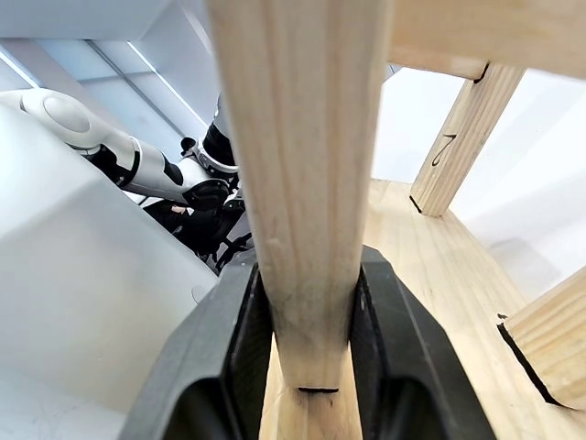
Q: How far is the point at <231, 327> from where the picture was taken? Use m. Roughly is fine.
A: 0.06 m from the camera.
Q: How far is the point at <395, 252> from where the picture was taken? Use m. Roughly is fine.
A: 0.19 m from the camera.
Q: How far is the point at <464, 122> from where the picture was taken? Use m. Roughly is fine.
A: 0.21 m from the camera.
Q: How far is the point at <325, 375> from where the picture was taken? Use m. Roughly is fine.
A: 0.10 m from the camera.
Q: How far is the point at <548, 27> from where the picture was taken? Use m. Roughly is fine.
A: 0.07 m from the camera.
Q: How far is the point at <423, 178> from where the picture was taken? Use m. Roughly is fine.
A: 0.25 m from the camera.
